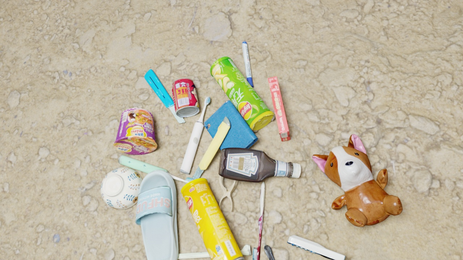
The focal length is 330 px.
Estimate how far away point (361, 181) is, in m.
0.676
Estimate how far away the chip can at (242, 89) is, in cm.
88.3
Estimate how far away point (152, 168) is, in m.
0.871
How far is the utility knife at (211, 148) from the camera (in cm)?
84.6
